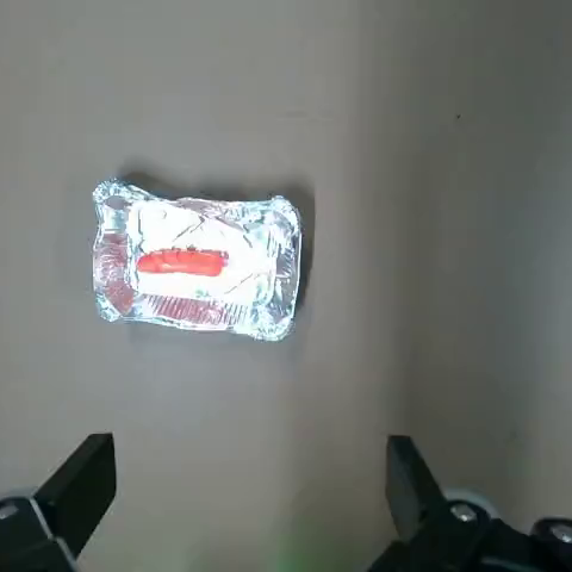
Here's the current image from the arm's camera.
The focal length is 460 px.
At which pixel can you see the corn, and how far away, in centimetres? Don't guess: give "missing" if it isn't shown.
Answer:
missing
